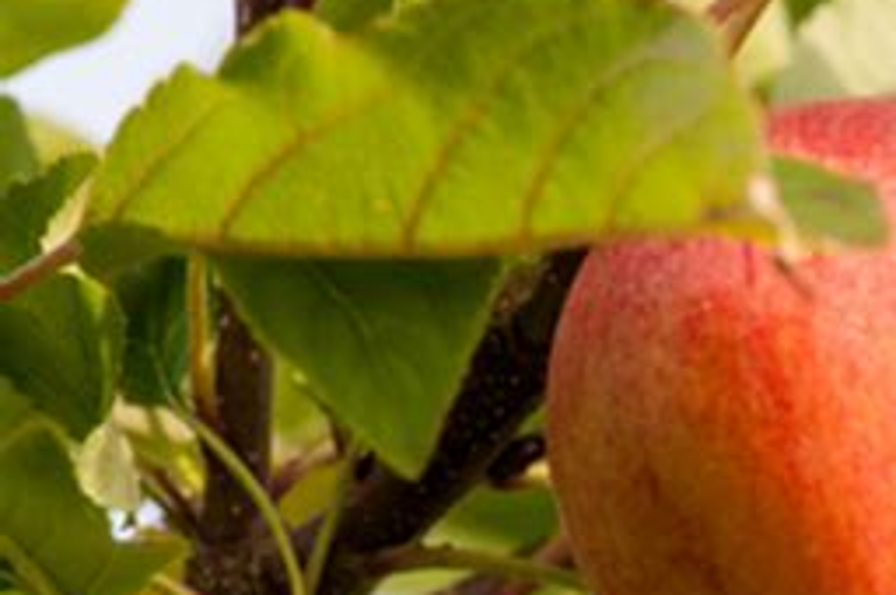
The z-distance from the camera to the small leaf at pixel (446, 134) is 21.0in.
The z-distance from the camera to the surface at (47, 316) is 23.1in.
The z-distance from the camera to the surface at (22, 561) is 23.5in.
The z-distance from the camera to the surface at (792, 281) is 22.1in.
The z-distance from the camera to the surface at (656, 295) is 22.2in.
Straight-line distance, the small leaf at pixel (446, 134) to the surface at (656, 295): 1.5in.
